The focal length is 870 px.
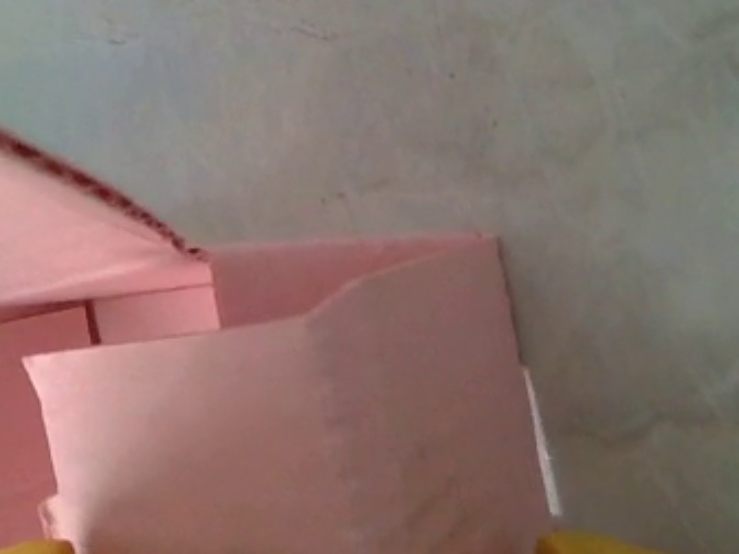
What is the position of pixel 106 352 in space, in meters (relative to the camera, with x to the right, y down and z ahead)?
(-0.026, 0.008, 0.085)

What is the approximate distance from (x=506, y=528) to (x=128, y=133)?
127 millimetres

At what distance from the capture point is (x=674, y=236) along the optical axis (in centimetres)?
9.0

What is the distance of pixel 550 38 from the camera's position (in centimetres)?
9.6

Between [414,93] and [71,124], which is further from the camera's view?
[71,124]

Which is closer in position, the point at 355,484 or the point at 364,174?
the point at 355,484

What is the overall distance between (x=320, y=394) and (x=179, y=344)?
1.5cm

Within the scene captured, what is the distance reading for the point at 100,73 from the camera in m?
0.19

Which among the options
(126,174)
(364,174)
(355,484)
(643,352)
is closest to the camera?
(355,484)

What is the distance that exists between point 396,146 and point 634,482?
0.171 ft

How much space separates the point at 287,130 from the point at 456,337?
0.06 meters

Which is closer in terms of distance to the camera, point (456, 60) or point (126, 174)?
point (456, 60)

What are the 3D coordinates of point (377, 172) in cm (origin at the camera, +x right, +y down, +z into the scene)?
(0.1, -1.5, 12.3)

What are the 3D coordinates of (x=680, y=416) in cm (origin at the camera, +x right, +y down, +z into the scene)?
(3.2, 1.5, 9.4)

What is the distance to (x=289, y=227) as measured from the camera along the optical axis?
144mm

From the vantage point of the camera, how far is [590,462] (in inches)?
4.15

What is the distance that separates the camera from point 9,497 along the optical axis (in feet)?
0.52

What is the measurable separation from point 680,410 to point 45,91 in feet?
0.61

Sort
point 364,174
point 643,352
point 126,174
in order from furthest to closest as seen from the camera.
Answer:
point 126,174 > point 364,174 > point 643,352

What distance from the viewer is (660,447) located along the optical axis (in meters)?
0.10

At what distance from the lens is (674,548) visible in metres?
0.10

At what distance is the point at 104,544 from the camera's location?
0.09m

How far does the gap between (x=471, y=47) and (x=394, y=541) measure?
0.194 feet
